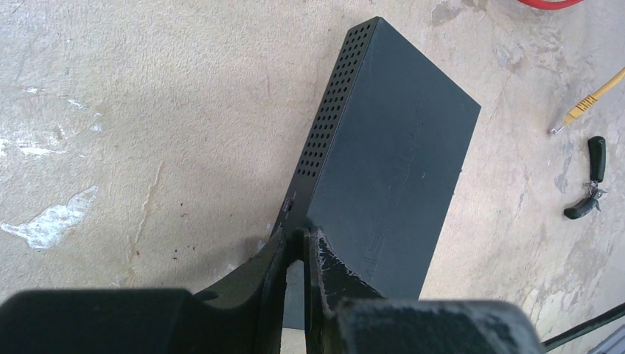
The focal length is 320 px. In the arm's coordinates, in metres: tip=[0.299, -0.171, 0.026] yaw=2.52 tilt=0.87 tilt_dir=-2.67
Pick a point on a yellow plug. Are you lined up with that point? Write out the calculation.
Yellow plug: at (589, 101)
Where the gripper would land if it went straight down: (285, 224)
Error right in the picture ≈ 0.294 m
Error up in the picture ≈ 0.085 m
Picture right, in the arm's axes = (cos(yaw), sin(yaw)) = (cos(2.52), sin(2.52)) = (-0.813, 0.582)
Picture up, in the arm's axes = (-sin(yaw), cos(yaw)) = (-0.582, -0.813)
Move = error right × picture right + error up × picture up = 0.294 × (-0.813, 0.582) + 0.085 × (-0.582, -0.813) = (-0.288, 0.102) m
Target = tip + move = (0.299, -0.171) + (-0.288, 0.102) = (0.011, -0.069) m
Length of the move = √((-0.288)² + 0.102²) = 0.306 m
Lined up (within 0.02 m)? 0.306 ≥ 0.02, so no
